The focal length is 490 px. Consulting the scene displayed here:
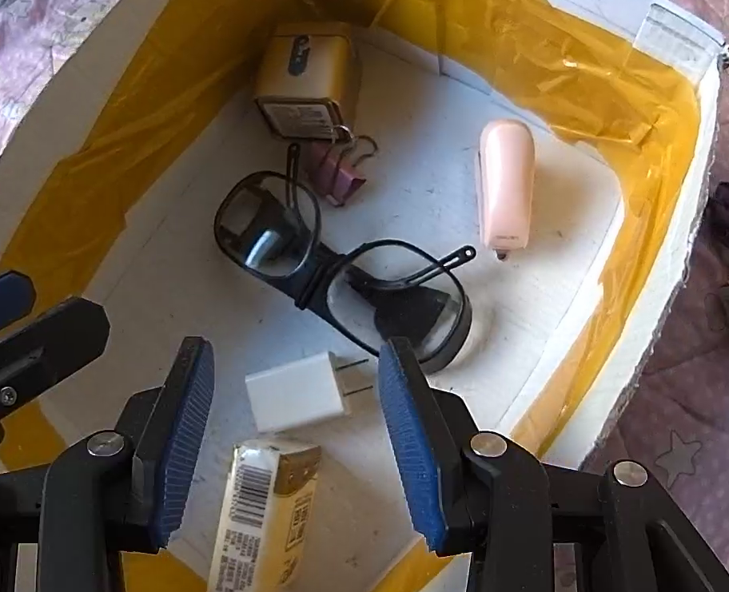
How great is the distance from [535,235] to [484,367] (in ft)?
0.23

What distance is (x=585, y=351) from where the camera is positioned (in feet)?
0.54

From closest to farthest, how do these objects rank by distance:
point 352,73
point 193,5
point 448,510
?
point 448,510, point 193,5, point 352,73

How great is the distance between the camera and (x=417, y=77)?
26.6 centimetres

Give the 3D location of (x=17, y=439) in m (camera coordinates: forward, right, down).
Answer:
(0.199, -0.172, 0.082)

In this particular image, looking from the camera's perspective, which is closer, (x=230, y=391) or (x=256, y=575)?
(x=256, y=575)

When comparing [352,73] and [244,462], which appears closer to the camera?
[244,462]

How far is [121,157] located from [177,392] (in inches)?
6.87

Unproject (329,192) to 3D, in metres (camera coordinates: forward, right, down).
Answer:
(0.254, -0.018, -0.054)

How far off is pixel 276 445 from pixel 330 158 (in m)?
0.15

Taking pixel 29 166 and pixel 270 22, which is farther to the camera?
pixel 270 22

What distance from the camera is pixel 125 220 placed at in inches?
9.67

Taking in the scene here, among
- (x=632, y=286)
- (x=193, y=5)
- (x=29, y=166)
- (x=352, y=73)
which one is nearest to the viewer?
(x=632, y=286)

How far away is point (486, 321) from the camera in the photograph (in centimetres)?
23.7

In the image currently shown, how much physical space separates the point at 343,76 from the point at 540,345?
0.542 ft

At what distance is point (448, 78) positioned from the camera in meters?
0.26

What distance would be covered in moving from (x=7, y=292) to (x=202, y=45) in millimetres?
157

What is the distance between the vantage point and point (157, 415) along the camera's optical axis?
0.284 feet

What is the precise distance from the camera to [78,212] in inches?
8.41

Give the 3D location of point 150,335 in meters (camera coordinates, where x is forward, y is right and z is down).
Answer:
(0.258, -0.119, 0.025)

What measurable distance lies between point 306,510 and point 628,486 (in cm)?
16.8

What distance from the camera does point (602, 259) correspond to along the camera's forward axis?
231 mm

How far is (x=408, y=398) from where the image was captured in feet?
0.33
